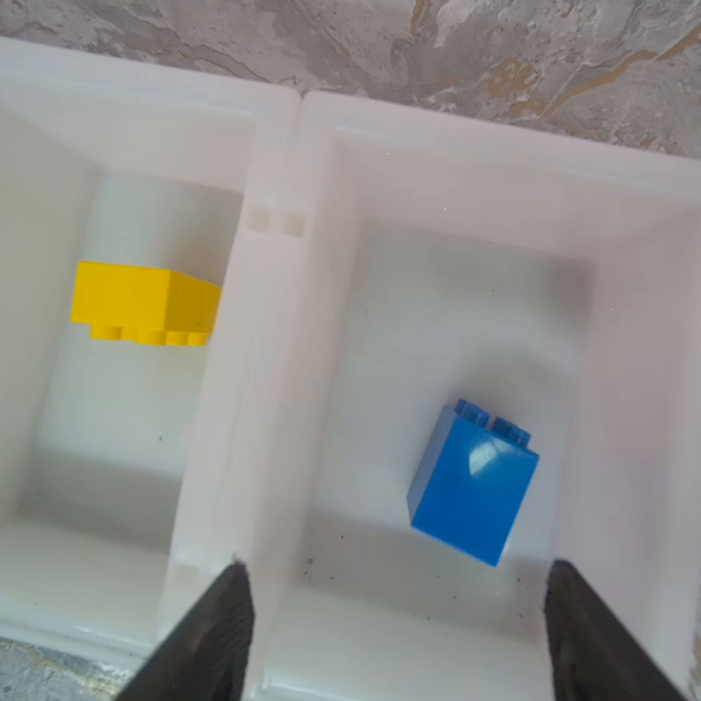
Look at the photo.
Suppose a robot labels objects in order along a horizontal pass, and the yellow lego near (x=146, y=304) gets an earlier label than the blue lego near (x=478, y=465). Did it start at the left or right?
A. left
B. right
A. left
If the yellow lego near (x=146, y=304) tows the blue lego near (x=478, y=465) behind it, which way is the pair heading in the image, right or left?
A. right
B. left
B. left
